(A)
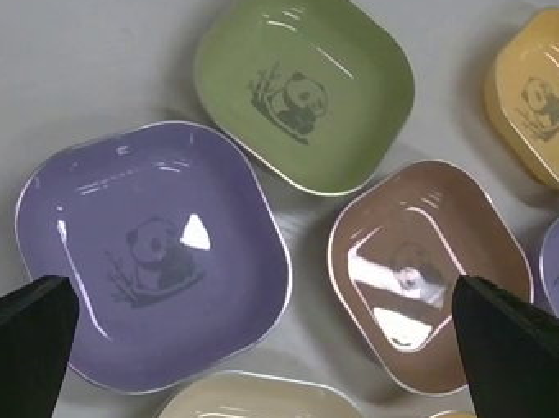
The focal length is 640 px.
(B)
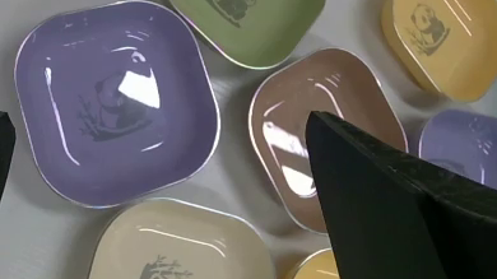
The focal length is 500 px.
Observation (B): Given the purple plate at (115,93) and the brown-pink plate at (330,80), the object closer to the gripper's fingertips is the purple plate.
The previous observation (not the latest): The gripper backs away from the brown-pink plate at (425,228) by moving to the left.
